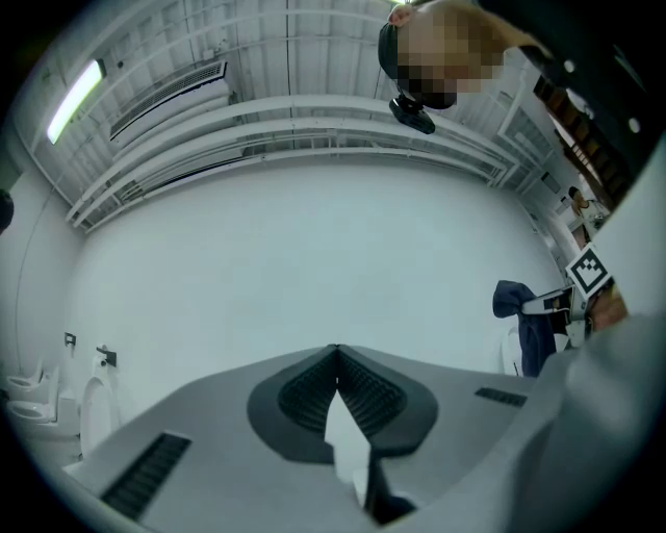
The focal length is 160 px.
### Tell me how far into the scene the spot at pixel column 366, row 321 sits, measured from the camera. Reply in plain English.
The estimated depth of the spot at pixel column 366, row 321 from the camera is 624 mm.

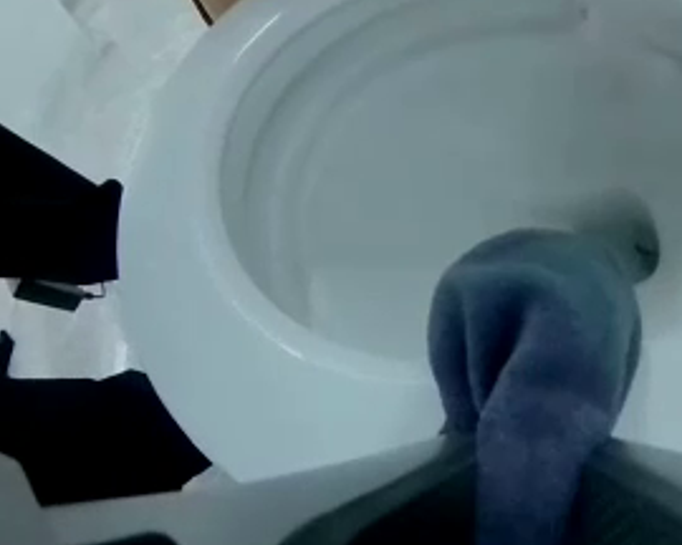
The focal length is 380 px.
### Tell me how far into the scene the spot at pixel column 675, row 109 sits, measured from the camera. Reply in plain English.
The estimated depth of the spot at pixel column 675, row 109 from the camera is 211 mm.

